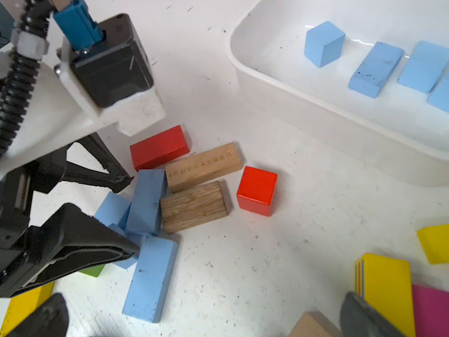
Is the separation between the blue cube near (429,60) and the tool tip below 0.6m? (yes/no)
Yes.
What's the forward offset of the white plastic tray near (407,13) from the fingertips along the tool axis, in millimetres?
About 243mm.
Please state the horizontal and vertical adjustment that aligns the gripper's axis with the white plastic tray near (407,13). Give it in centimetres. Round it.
Right by 20cm, up by 8cm.
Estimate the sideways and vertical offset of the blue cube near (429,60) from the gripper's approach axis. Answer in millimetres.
Right by 212mm, up by 44mm.
